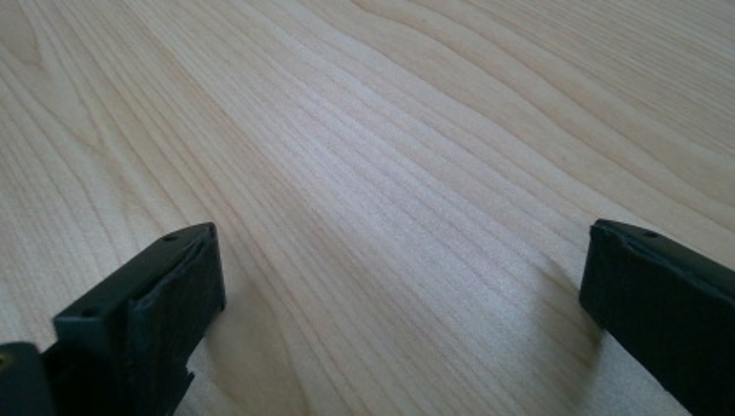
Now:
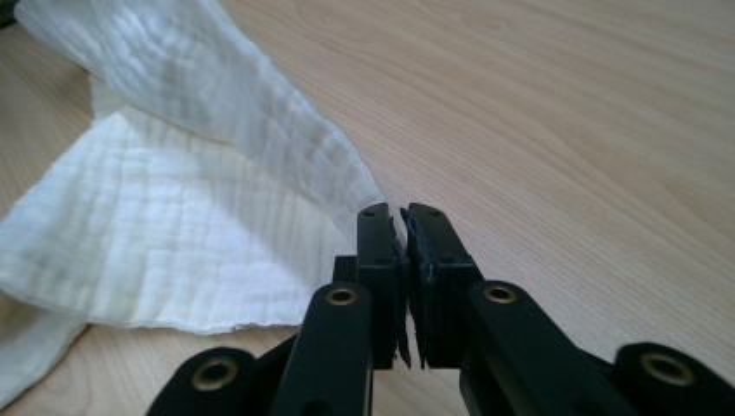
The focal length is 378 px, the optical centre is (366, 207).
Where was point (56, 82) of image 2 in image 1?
out of view
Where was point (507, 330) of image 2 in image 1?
on the gripper
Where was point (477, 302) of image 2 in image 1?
on the gripper
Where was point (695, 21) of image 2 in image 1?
out of view
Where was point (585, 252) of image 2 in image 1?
out of view
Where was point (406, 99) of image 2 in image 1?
out of view
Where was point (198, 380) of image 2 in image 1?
on the gripper
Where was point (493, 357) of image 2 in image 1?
on the gripper
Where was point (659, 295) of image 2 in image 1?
out of view
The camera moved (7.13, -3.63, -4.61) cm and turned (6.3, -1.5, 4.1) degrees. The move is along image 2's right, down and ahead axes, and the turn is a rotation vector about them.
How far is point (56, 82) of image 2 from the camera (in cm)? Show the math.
Same point in image 1: out of view, so can't triangulate
Depth by eye ~ 25.4 cm
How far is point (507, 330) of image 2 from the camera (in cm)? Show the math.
Same point in image 1: it moves with the camera, so can't triangulate
Depth by eye ~ 5.9 cm
